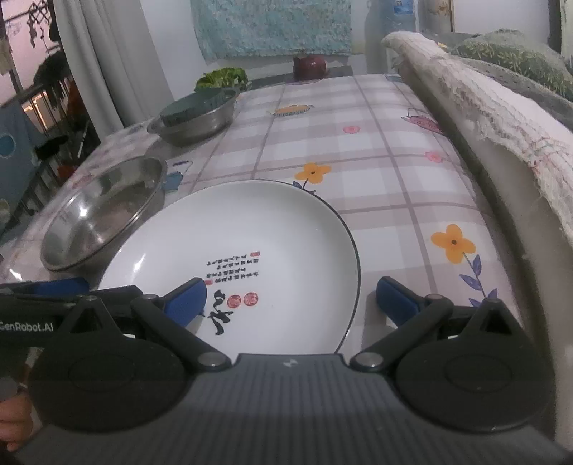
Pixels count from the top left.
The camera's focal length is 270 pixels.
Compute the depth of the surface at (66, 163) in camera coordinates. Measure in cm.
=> 161.2 cm
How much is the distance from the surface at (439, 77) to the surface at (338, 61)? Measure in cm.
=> 183.8 cm
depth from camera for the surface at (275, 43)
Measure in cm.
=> 178.9 cm
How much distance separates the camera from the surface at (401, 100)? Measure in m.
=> 0.376 m
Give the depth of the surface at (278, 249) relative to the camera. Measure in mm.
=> 177 mm
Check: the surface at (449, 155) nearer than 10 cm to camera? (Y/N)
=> N
